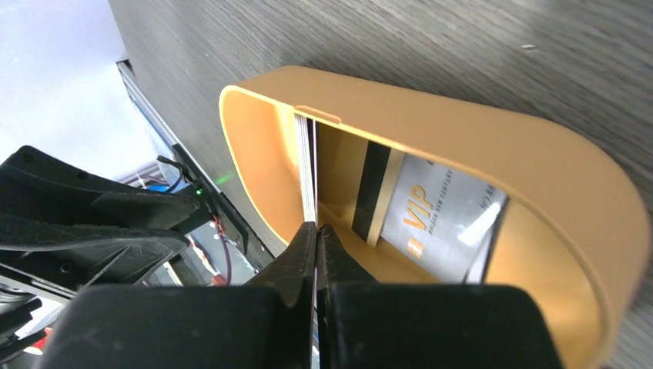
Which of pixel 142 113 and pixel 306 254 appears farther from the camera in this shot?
pixel 142 113

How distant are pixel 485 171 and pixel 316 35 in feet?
0.376

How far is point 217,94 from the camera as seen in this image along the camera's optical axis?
0.973ft

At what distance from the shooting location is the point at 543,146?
0.291 ft

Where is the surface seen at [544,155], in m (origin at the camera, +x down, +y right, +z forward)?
(-0.009, 0.058, 0.086)

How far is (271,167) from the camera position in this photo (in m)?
0.220

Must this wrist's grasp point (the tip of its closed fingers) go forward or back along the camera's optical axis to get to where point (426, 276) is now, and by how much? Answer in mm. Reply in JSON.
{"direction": "forward", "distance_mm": 21}

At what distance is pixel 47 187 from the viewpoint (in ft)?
0.725

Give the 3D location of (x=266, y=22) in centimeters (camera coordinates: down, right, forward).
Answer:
(-9.4, -3.1, 18.7)

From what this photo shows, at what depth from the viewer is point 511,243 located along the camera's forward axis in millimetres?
127

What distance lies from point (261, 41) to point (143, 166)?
2.260 feet

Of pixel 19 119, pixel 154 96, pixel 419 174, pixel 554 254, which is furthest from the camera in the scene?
pixel 19 119

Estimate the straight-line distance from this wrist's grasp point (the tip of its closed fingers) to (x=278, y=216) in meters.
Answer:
0.072

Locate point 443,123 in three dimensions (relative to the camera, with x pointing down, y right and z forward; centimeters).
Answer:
(-2.0, 3.7, 10.2)

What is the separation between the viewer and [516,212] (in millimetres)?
119

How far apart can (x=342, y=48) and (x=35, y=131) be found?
64.4 centimetres

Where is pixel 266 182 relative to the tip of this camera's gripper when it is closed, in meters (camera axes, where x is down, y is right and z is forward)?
(-0.022, -0.034, 0.069)

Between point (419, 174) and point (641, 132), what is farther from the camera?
point (419, 174)

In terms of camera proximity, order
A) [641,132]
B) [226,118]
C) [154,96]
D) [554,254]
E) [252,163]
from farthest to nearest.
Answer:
[154,96] > [252,163] > [226,118] > [554,254] > [641,132]

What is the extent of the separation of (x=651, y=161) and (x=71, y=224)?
0.308 metres

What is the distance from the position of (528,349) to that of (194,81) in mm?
353

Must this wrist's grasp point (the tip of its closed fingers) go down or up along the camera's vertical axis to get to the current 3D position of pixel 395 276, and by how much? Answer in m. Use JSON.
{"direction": "down", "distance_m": 0.028}

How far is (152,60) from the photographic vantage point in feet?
1.344

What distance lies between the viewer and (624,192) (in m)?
0.087

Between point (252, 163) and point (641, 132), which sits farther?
point (252, 163)

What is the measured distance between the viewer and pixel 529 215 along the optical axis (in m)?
0.115

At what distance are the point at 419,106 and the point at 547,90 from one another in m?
0.037
